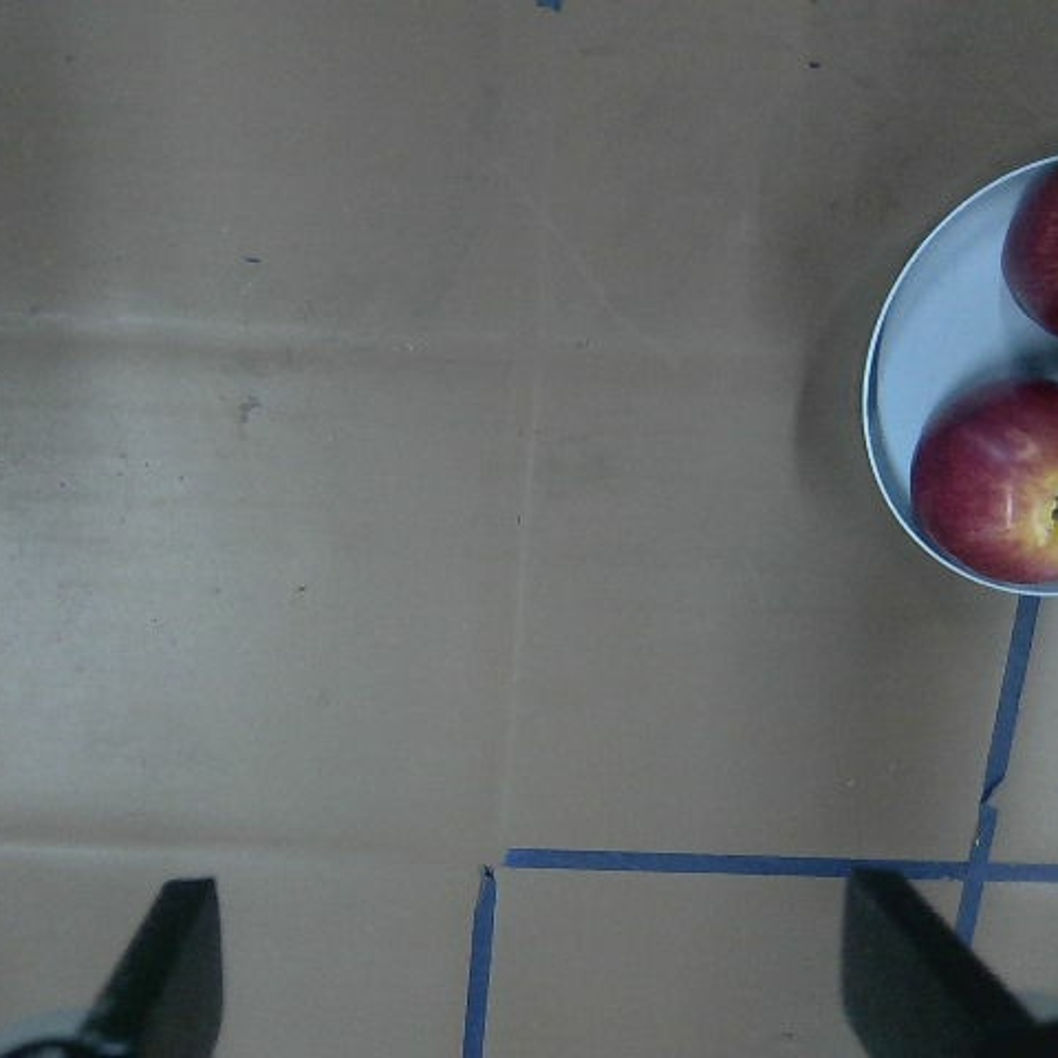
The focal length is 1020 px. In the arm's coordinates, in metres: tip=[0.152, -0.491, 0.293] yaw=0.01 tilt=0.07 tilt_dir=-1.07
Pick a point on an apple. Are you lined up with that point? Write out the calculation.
Apple: pixel (1021, 494)
Spot straight below the gripper: (460, 553)
Offset right in the image ~ 0.209 m
Offset up in the image ~ 0.029 m
Image right, in the arm's axes = (cos(yaw), sin(yaw)) = (cos(0.01), sin(0.01)) = (1.000, 0.010)
Image up, in the arm's axes = (-sin(yaw), cos(yaw)) = (-0.010, 1.000)
Move = offset right * image right + offset up * image up = 0.209 * (1.000, 0.010) + 0.029 * (-0.010, 1.000) = (0.209, 0.031) m
Goal = tip + move = (0.152, -0.491) + (0.209, 0.031) = (0.361, -0.460) m
Distance to move = sqrt(0.209**2 + 0.031**2) = 0.211 m
Lined up (within 0.02 m)? 0.211 >= 0.02, so no
